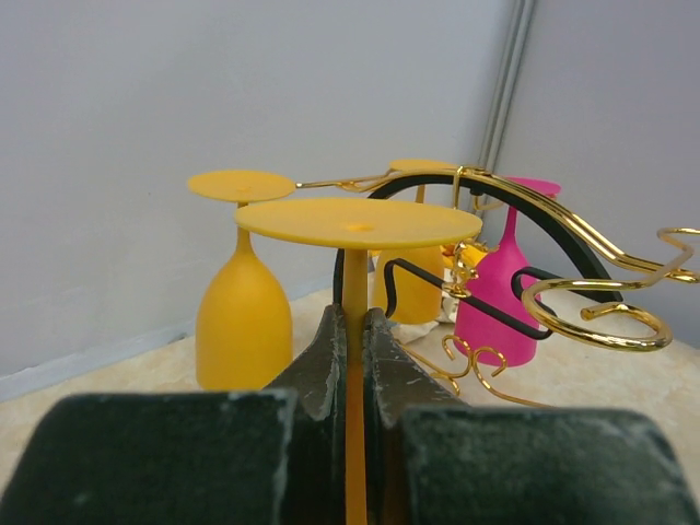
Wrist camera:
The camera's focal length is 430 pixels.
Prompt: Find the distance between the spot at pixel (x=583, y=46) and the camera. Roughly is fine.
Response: 0.71 m

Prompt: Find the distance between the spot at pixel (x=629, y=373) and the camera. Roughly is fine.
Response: 0.57 m

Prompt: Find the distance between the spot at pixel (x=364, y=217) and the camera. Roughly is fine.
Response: 0.14 m

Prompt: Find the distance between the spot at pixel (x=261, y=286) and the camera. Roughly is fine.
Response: 0.33 m

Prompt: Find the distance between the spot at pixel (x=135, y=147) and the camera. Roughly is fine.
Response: 0.45 m

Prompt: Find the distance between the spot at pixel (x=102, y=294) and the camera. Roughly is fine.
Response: 0.49 m

